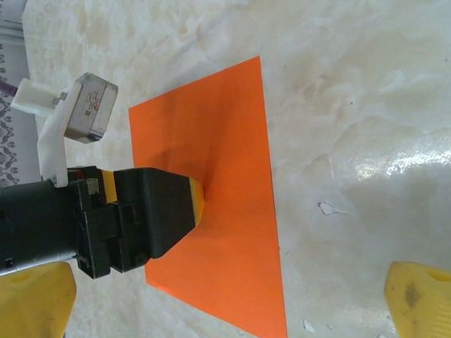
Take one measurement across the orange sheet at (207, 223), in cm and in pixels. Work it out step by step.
Real size ≈ 19.4 cm
Edge pixels: (194, 83), (217, 316)
Size in the image = √((217 - 194)² + (316 - 83)²) = 234 px
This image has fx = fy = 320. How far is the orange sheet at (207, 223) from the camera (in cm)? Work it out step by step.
Depth = focal length · real size / size in the image = 320 · 19.4 / 234 = 26.5 cm
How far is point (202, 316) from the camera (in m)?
0.28
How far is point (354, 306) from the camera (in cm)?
17.1
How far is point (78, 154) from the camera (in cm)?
49.2
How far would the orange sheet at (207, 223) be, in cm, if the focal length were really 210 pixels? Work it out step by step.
Depth = focal length · real size / size in the image = 210 · 19.4 / 234 = 17.4 cm
